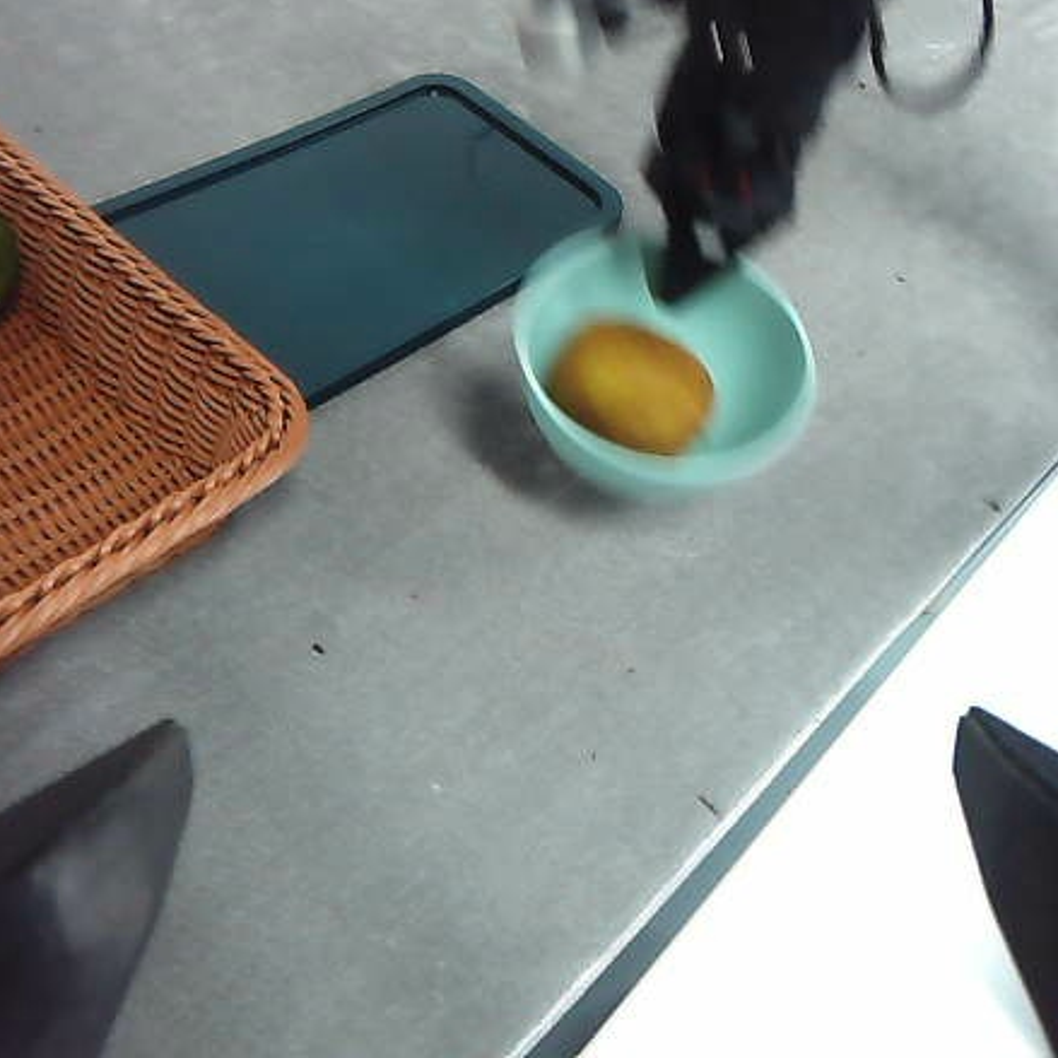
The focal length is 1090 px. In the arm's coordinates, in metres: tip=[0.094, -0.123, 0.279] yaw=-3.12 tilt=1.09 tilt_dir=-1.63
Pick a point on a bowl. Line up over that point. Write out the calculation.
Bowl: pixel (777, 362)
Spot straight below the gripper: below the image
Offset right in the image ≈ 0.115 m
Offset up in the image ≈ 0.295 m
Image right, in the arm's axes = (cos(yaw), sin(yaw)) = (cos(-3.12), sin(-3.12)) = (-1.000, -0.022)
Image up, in the arm's axes = (-sin(yaw), cos(yaw)) = (0.022, -1.000)
Move = offset right × image right + offset up × image up = 0.115 × (-1.000, -0.022) + 0.295 × (0.022, -1.000) = (-0.109, -0.298) m
New position = tip + move = (0.094, -0.123) + (-0.109, -0.298) = (-0.015, -0.421) m
Distance to move = √((-0.109)² + (-0.298)²) = 0.317 m
Lined up before moving (within 0.02 m)? 0.317 ≥ 0.02, so no
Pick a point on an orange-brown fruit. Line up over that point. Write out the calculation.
Orange-brown fruit: pixel (632, 384)
Spot straight below the gripper: below the image
Offset right in the image ≈ 0.051 m
Offset up in the image ≈ 0.273 m
Image right, in the arm's axes = (cos(yaw), sin(yaw)) = (cos(-3.12), sin(-3.12)) = (-1.000, -0.022)
Image up, in the arm's axes = (-sin(yaw), cos(yaw)) = (0.022, -1.000)
Move = offset right × image right + offset up × image up = 0.051 × (-1.000, -0.022) + 0.273 × (0.022, -1.000) = (-0.045, -0.274) m
New position = tip + move = (0.094, -0.123) + (-0.045, -0.274) = (0.049, -0.397) m
Distance to move = √((-0.045)² + (-0.274)²) = 0.278 m
Lined up before moving (within 0.02 m)? 0.278 ≥ 0.02, so no
